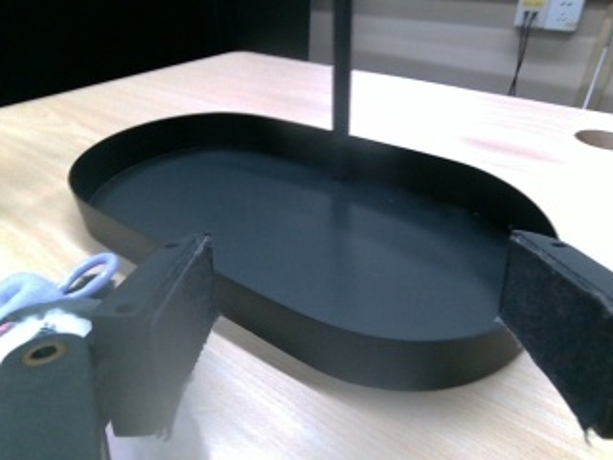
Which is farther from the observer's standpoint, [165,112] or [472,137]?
[165,112]

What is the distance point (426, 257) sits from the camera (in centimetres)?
22.3

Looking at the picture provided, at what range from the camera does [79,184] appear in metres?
0.269

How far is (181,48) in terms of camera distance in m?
1.043

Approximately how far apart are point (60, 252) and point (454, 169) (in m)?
0.237

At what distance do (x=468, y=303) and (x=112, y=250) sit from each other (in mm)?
193

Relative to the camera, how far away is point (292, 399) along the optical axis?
0.159m

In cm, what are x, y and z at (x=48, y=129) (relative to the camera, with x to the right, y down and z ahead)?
(-24.6, -9.6, 40.5)

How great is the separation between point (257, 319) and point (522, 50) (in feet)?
4.528

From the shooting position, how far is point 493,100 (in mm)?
457

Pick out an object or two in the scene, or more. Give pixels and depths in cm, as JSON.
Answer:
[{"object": "toy", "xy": [10, 317], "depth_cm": 13.3}]

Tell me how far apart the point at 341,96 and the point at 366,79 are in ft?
1.025

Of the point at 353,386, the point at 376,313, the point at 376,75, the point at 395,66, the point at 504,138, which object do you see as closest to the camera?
the point at 353,386

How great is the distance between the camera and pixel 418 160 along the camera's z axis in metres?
0.265

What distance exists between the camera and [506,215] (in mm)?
233

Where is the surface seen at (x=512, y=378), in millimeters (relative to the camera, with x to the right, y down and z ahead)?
(82, 59, 163)

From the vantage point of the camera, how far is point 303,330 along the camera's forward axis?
0.529 ft

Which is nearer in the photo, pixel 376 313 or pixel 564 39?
pixel 376 313
